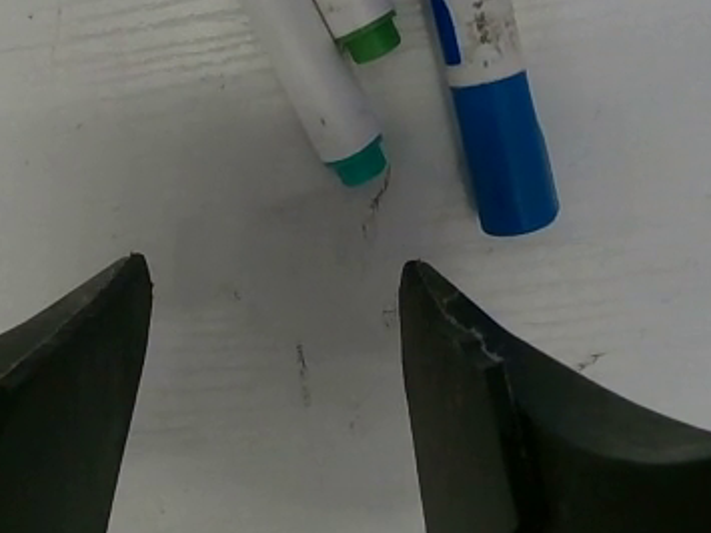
the blue cap distance from viewpoint	151 mm
the blue cap_width	16 mm
the blue cap long side	31 mm
